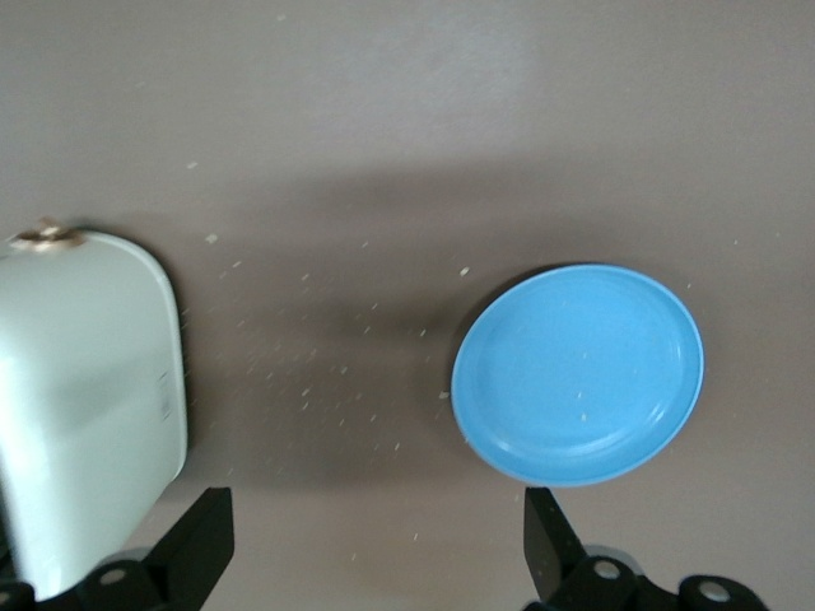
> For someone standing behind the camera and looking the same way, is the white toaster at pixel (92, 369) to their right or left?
left
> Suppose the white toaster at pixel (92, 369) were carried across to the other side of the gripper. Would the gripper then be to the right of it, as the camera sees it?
no
